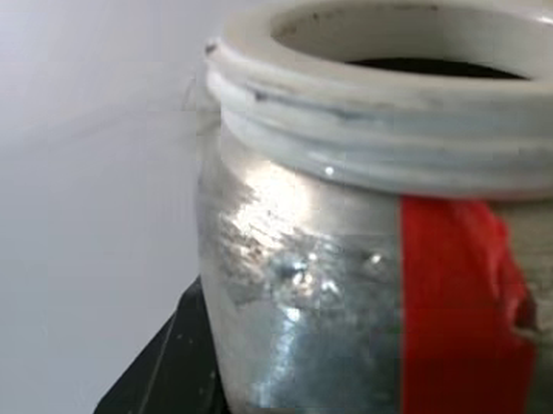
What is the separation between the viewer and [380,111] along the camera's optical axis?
49 millimetres

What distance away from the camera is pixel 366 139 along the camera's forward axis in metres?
0.05

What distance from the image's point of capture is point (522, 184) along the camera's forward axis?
5.1 centimetres

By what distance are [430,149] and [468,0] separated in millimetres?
25

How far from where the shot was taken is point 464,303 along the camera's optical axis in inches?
1.98

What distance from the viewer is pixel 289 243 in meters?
0.05

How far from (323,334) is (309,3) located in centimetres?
3.4

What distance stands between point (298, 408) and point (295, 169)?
22mm

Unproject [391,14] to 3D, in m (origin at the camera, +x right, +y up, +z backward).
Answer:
(0.013, 0.021, -0.067)

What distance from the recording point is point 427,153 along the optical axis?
50 millimetres

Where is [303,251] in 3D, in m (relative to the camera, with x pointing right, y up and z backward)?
(0.002, -0.004, -0.053)

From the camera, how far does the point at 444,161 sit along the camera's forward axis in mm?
50

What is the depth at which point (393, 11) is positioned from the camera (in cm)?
6.7

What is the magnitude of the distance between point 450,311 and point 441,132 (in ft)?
0.05

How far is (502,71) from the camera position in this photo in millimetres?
66

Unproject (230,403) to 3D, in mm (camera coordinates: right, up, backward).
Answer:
(-5, -20, -62)

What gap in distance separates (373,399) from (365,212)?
16 mm
